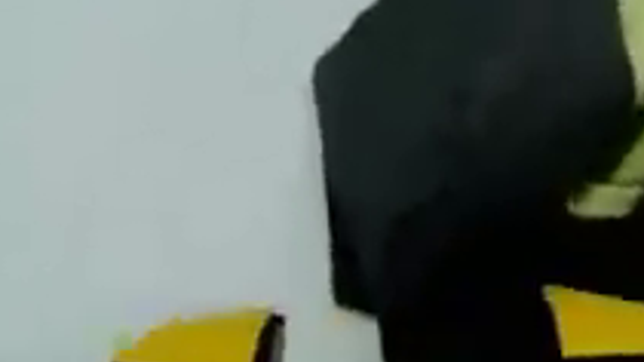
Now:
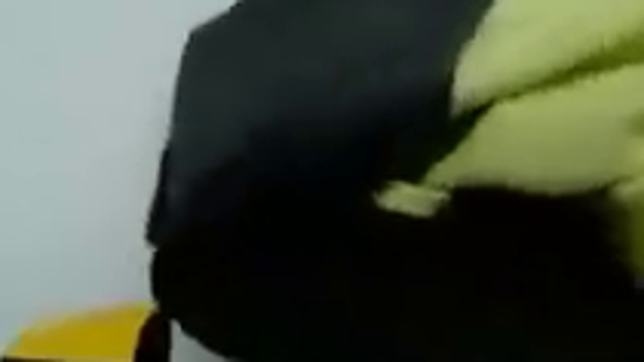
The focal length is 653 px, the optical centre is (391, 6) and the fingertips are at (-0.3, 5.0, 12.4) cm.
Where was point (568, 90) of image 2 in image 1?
out of view
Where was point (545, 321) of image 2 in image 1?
out of view
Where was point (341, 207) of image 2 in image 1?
[540, 224]
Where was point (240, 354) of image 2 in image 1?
out of view
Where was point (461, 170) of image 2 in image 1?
out of view
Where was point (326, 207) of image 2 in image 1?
[525, 227]
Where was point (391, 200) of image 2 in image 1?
[588, 207]
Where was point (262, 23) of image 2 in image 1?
[395, 39]
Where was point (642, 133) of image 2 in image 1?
out of view
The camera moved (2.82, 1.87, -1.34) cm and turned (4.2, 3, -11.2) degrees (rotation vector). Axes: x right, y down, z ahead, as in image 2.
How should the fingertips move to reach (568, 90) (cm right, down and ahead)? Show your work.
Same point in image 1: out of view, so can't triangulate
Depth by eye ≈ 16.4 cm
Right of the camera ≈ 4.6 cm
Down from the camera ≈ 2.2 cm
Offset = (right, down, depth) - fingertips = (4.6, 2.2, 16.4) - (-0.3, 5.0, 12.4) = (4.9, -2.8, 4.0) cm
Between the fingers? no
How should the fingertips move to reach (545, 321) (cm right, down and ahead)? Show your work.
Same point in image 1: out of view, so can't triangulate
Depth by eye ≈ 14.2 cm
Right of the camera ≈ 3.7 cm
Down from the camera ≈ 7.6 cm
Offset = (right, down, depth) - fingertips = (3.7, 7.6, 14.2) - (-0.3, 5.0, 12.4) = (4.0, 2.6, 1.8) cm
Between the fingers? no
